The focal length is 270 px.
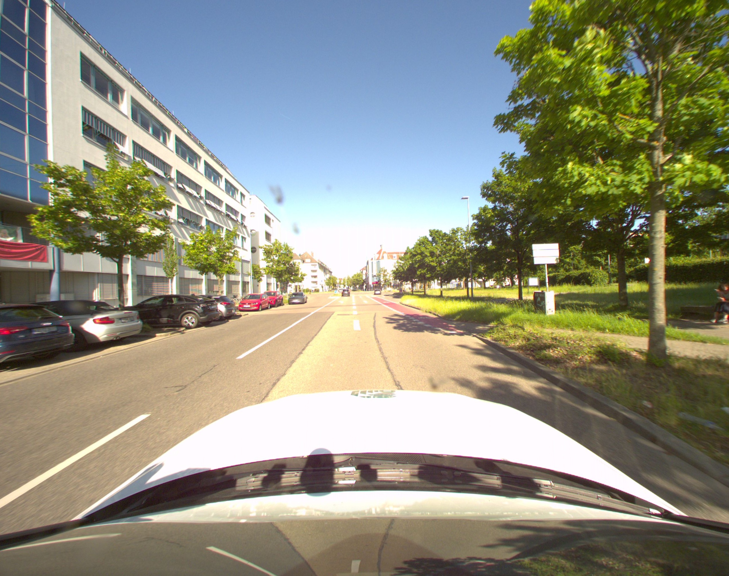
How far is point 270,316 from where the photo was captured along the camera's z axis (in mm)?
17060

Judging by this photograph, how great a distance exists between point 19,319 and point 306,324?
316 inches

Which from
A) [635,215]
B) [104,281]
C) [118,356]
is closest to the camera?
[118,356]

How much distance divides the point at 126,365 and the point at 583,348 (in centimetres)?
941

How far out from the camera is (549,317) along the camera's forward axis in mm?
9326

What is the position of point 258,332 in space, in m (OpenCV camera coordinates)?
(-4.22, 1.70, 10.32)

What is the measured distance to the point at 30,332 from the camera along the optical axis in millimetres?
5804

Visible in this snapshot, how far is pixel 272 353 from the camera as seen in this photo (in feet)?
21.8

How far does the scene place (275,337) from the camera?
8961mm

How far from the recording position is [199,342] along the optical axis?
28.0 feet

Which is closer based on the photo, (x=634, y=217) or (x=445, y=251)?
(x=634, y=217)

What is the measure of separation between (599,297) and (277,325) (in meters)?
19.9

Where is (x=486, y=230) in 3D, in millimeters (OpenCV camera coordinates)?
(8369, -3963, 19571)

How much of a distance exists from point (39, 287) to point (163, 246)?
13.2 meters

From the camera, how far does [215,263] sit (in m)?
18.2

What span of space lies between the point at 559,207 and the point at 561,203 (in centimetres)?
10

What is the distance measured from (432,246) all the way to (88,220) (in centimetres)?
3179

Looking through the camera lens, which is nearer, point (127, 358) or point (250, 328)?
point (127, 358)

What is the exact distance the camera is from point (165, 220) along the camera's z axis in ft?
36.1

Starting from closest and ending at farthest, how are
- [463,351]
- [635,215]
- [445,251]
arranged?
1. [463,351]
2. [635,215]
3. [445,251]

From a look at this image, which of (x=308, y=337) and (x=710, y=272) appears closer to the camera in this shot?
(x=308, y=337)

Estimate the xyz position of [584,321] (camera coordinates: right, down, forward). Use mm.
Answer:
(6630, 1068, 8421)

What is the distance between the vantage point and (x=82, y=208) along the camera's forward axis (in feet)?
30.6
